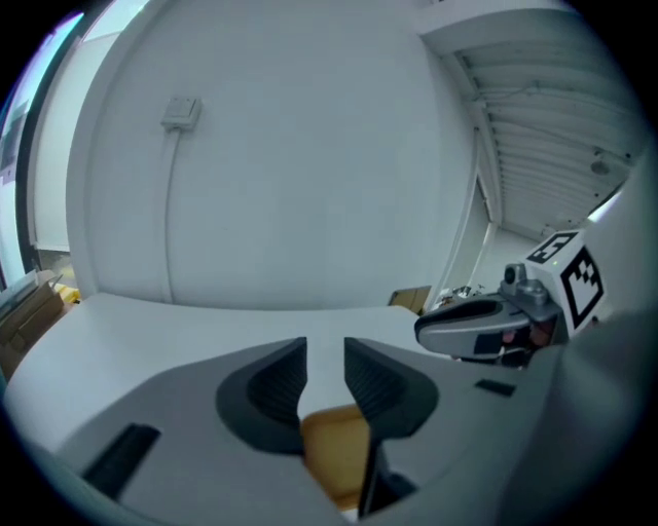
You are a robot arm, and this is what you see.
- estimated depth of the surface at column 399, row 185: 64.7 cm
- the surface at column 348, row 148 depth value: 46.9 cm
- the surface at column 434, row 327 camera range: 12.0 cm
